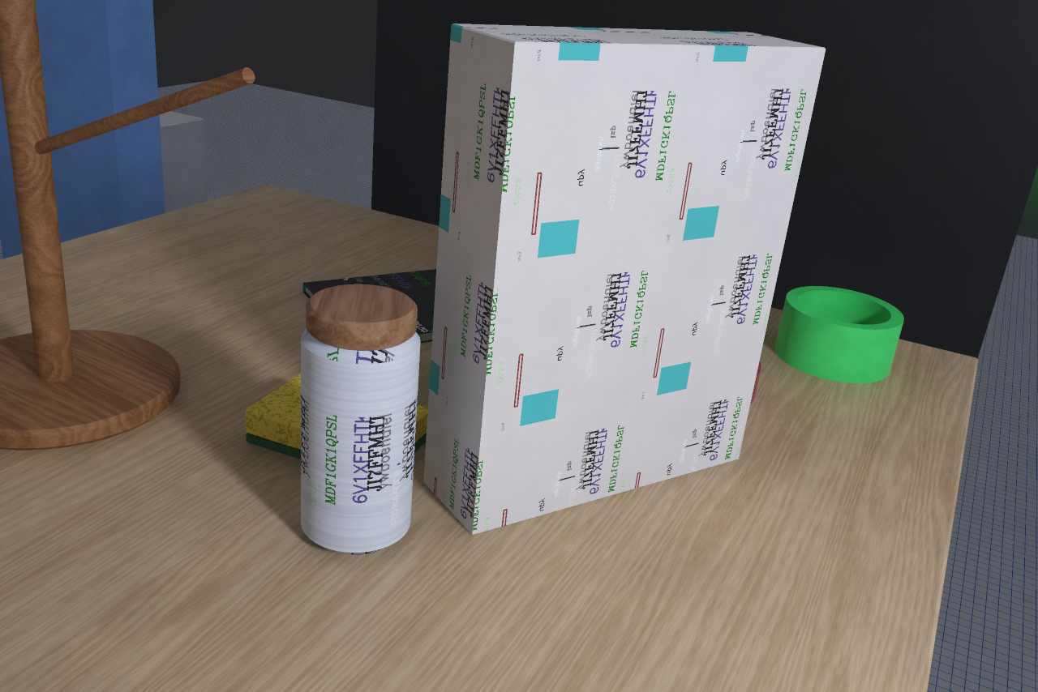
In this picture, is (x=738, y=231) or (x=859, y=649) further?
(x=738, y=231)

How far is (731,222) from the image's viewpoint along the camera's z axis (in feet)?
1.851

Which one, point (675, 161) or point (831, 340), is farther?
point (831, 340)

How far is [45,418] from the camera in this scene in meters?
0.599

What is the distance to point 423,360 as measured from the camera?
0.756m

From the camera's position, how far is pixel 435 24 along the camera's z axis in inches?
49.74

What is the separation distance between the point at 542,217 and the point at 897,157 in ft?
2.355

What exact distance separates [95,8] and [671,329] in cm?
168.8

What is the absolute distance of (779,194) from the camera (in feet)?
1.891

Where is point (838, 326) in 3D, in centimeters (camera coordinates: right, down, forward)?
(25.5, -1.5, 77.6)

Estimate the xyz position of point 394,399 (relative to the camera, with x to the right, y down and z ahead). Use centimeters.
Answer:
(-6.3, 2.7, 48.9)

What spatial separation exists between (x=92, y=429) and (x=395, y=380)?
23.4 cm

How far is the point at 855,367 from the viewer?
787 millimetres

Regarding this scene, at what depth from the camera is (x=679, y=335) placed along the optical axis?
57.9 centimetres

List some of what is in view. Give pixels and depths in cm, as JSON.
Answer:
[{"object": "jar", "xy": [358, 416], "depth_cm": 48.4}]

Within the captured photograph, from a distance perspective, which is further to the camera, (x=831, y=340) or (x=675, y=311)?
(x=831, y=340)

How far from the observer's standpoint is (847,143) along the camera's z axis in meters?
1.084

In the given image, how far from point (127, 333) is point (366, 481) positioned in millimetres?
347
